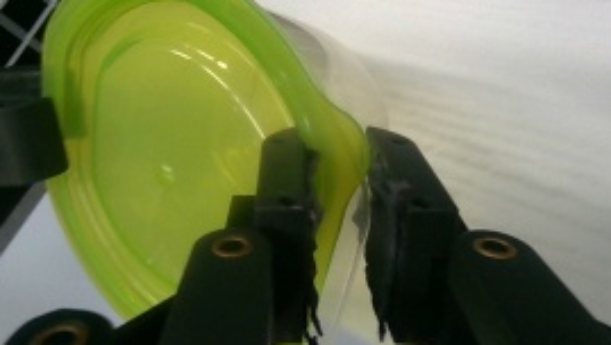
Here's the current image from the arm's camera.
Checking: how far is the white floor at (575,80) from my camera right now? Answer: 6.4 in
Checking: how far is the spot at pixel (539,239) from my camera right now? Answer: 5.8 in
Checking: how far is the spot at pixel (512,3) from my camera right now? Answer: 7.3 in
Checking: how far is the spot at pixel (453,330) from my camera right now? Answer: 2.9 in
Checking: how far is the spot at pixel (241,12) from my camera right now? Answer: 3.9 in
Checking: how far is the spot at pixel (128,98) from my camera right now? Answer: 5.6 in
